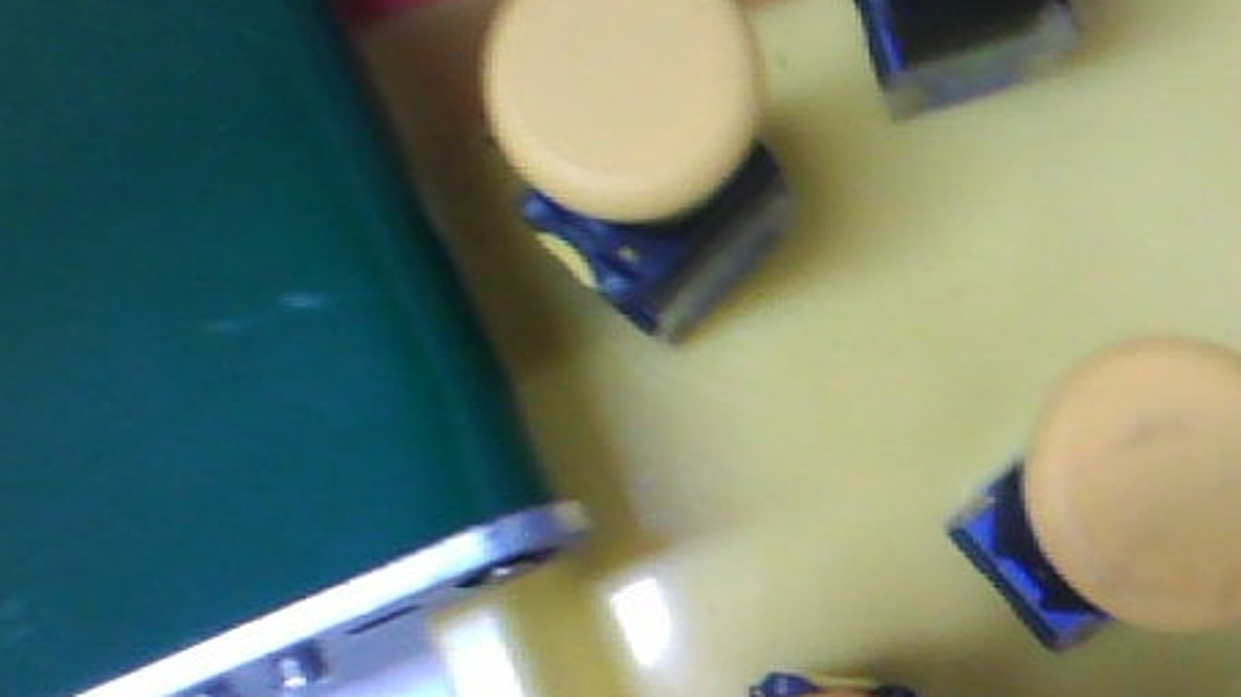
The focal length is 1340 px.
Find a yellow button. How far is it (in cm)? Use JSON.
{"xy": [619, 58], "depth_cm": 18.4}
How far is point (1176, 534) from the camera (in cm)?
17.5
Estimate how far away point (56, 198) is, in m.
0.195
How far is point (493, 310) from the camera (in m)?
0.260
